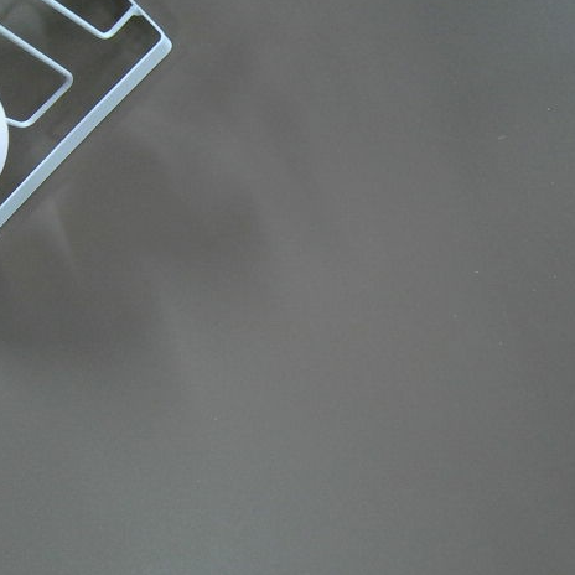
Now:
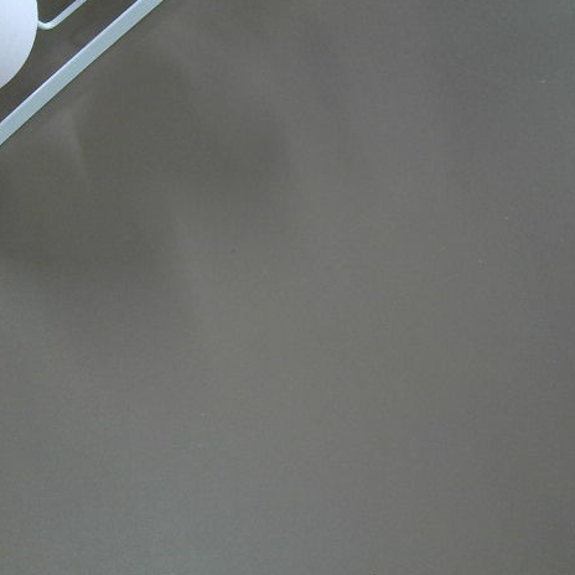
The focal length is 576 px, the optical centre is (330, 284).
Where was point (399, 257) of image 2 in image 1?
[374, 316]
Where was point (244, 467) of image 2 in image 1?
[240, 528]
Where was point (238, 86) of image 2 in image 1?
[209, 164]
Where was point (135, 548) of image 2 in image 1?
out of view
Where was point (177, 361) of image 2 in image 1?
[170, 429]
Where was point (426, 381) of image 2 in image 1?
[410, 434]
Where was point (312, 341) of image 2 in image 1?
[297, 402]
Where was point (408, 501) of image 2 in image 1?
[400, 552]
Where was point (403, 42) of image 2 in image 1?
[362, 110]
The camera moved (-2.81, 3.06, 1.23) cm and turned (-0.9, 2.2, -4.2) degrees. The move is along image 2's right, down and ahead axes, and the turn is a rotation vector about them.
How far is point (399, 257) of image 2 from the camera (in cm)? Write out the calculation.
Same point in image 1: (374, 316)
Lens distortion: small
With the camera's turn undone = (374, 316) rotated by (0.9, -2.2, 4.2) degrees = (350, 309)
Parallax in y = 309 - 257 = 52 px
Pixels from centre = 309 - 284 = 25 px
Depth = (focal length * move down - pixels from centre * move ahead) / parallax = (576 * 3.06 - 25 * 1.23) / 52 = (1762.56 - 30.75) / 52 = 1731.81 / 52 = 33.3 cm
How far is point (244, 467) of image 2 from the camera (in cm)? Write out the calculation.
Same point in image 1: (240, 528)
Lens distortion: small
With the camera's turn undone = (240, 528) rotated by (0.9, -2.2, 4.2) degrees = (200, 511)
Parallax in x = 200 - 244 = -44 px
Pixels from centre = 200 - 330 = -130 px
Depth = (focal length * move right - pixels from centre * move ahead) / parallax = (576 * (-2.81) - (-130) * 1.23) / (-44) = (-1618.56 - (-159.9)) / (-44) = -1458.66 / (-44) = 33.2 cm
